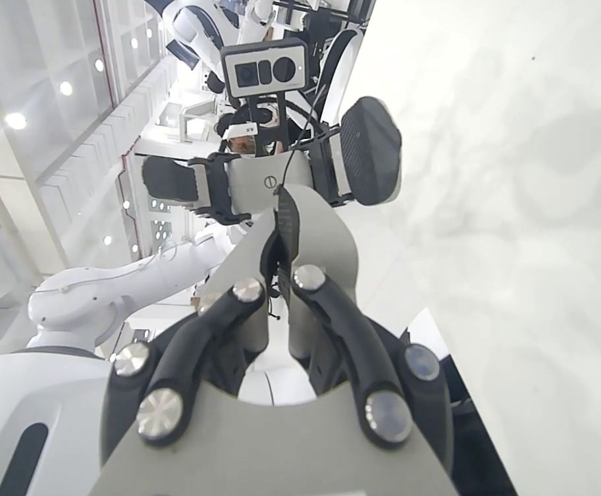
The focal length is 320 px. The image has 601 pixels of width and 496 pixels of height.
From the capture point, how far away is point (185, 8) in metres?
1.20

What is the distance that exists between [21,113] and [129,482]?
562.3 centimetres

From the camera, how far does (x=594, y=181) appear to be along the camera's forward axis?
0.527 ft

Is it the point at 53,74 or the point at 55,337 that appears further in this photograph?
the point at 53,74

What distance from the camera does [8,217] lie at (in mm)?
4108

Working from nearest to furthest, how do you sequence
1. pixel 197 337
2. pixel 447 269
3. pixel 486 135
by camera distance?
1. pixel 197 337
2. pixel 486 135
3. pixel 447 269

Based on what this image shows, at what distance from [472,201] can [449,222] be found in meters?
0.03

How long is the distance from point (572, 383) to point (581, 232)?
3.09 inches

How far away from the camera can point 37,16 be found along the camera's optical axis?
3.44 m

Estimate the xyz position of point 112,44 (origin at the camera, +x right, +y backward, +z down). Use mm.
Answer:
(-3327, -4610, -3626)

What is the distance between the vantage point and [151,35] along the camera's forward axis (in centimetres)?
530.6

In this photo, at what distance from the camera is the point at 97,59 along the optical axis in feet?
15.18

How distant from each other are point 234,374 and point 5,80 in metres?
5.48

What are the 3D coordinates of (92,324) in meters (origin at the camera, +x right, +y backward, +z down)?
(-0.350, -0.497, 0.125)

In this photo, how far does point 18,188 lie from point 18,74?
1550 millimetres

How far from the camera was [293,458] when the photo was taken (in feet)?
0.20

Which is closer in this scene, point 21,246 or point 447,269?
point 447,269

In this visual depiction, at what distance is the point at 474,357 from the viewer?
0.756 ft

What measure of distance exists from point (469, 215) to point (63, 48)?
612.0cm

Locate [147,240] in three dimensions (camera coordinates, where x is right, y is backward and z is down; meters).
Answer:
(-3.143, -5.986, -0.199)

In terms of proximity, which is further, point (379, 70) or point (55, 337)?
point (55, 337)

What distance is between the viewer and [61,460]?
32.2 cm

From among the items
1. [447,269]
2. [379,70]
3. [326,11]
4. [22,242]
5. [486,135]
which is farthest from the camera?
[22,242]
